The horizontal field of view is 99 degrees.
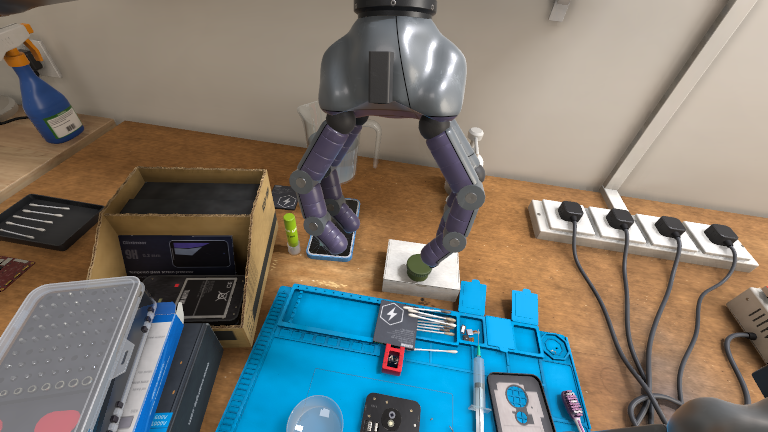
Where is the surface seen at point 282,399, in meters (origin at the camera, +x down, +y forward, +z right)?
(0.229, 0.414, -0.127)

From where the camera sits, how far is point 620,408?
440 millimetres

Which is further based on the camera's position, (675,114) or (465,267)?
(675,114)

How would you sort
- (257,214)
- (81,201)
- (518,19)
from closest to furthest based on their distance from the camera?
(257,214), (518,19), (81,201)

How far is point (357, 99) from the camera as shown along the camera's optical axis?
0.23 metres

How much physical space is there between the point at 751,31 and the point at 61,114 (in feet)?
4.37

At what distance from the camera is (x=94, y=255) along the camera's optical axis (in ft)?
1.40

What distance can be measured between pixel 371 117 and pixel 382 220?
0.819ft

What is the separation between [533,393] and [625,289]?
11.05 inches

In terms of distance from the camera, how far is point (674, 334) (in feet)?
1.73

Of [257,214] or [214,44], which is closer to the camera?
[257,214]

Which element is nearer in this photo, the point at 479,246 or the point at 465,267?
the point at 465,267

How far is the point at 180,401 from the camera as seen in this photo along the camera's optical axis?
0.34m

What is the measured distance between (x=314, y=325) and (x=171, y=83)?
2.189 ft

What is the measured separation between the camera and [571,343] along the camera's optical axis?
1.645 ft

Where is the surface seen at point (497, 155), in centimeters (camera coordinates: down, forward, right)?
(-14.0, 76.7, 26.2)

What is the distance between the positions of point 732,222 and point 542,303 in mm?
565

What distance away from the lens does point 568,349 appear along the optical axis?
48.7 cm

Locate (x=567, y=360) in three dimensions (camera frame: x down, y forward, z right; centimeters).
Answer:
(20.9, 47.9, 26.5)

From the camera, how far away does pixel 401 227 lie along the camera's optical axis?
0.65 metres

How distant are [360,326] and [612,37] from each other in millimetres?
647

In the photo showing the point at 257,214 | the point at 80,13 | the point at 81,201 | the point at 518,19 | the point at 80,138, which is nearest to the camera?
the point at 257,214

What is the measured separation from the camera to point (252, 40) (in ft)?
2.20
